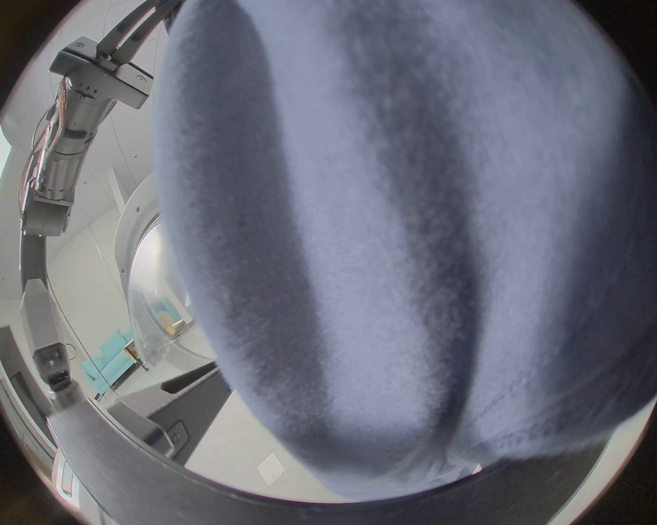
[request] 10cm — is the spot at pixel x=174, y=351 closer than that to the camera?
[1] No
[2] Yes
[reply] 1
